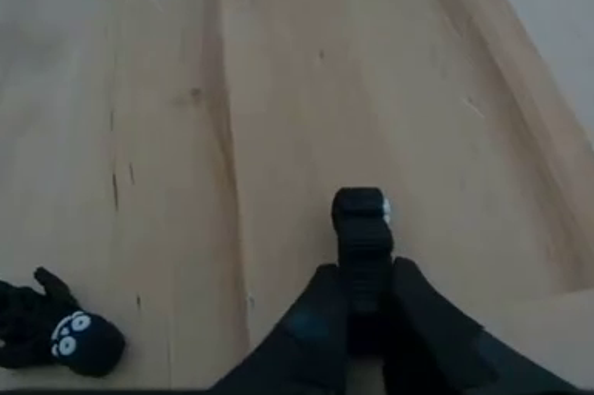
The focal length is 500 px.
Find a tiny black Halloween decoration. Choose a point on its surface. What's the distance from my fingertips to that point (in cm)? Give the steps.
Where the fingertips would meet: pixel (355, 288), depth ≈ 10.9 cm
Tiny black Halloween decoration: pixel (51, 332), depth ≈ 9.8 cm
Forward = object depth - fingertip depth = 9.8 - 10.9 = -1.1 cm
Right of the fingertips ≈ -6.0 cm
Down from the fingertips ≈ 0.7 cm
Total distance = sqrt(forward^2 + right^2 + down^2) = sqrt((-1.1)^2 + (-6.0)^2 + 0.7^2) = 6.1 cm
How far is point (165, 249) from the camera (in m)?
0.115
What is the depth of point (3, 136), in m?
0.135
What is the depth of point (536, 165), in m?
0.121
